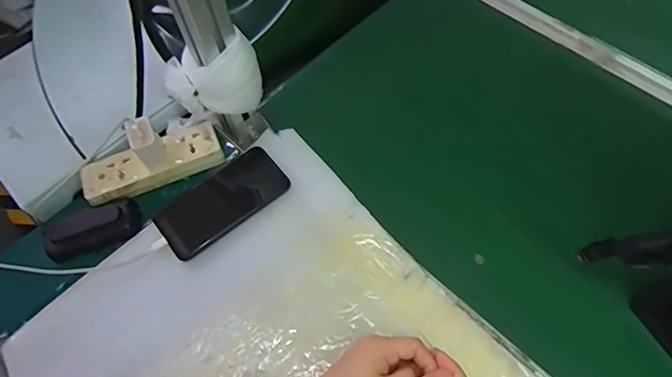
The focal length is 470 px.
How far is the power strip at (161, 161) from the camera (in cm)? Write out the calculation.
Opposite edges: (80, 178), (213, 128)
True span: about 17.8 cm
Apparent span = sqrt((213 - 80)^2 + (178 - 128)^2) = 142 px
Depth = focal length * true span / apparent span = 470 * 17.8 / 142 = 58.9 cm
